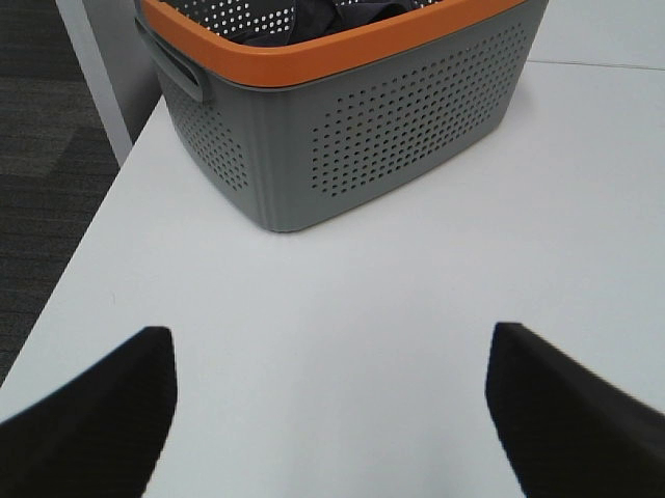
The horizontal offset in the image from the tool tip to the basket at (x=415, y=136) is 8.3 centimetres to the right.
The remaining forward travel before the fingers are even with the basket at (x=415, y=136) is 36.5 centimetres.
